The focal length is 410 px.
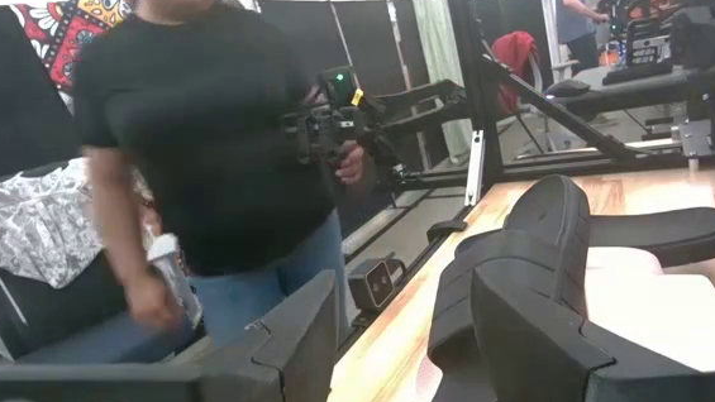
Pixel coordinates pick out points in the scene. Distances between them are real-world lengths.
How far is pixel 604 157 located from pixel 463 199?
0.252 metres

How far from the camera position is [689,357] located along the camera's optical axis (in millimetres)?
207

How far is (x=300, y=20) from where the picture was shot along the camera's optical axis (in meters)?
2.859

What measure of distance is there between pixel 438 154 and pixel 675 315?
338.9 cm

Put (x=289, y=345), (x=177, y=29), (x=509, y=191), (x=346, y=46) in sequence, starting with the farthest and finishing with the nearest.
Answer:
(x=346, y=46), (x=509, y=191), (x=177, y=29), (x=289, y=345)

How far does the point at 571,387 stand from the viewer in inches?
2.44

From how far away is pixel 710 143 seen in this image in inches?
23.64

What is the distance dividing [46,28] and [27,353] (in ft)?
4.055

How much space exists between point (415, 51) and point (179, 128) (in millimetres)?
3252

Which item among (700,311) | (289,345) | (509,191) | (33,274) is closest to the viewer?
(289,345)

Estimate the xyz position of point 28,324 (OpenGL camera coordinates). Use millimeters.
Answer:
(-1113, -418, -1392)

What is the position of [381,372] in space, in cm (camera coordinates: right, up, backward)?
(2.3, -15.9, -37.6)

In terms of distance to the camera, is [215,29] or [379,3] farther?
[379,3]

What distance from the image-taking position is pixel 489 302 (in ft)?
0.300

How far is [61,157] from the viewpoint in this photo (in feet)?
5.149

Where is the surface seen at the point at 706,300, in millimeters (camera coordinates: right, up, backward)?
(212, -60, -240)

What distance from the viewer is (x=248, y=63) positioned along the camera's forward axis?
686 millimetres

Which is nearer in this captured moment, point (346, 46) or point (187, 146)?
point (187, 146)

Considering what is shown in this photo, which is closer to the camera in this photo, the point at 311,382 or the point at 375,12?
the point at 311,382

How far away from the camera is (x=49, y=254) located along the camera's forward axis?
1.449m

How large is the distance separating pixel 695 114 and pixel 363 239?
103.25 inches

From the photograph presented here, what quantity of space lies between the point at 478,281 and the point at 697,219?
387 mm

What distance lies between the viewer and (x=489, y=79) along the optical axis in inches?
29.99
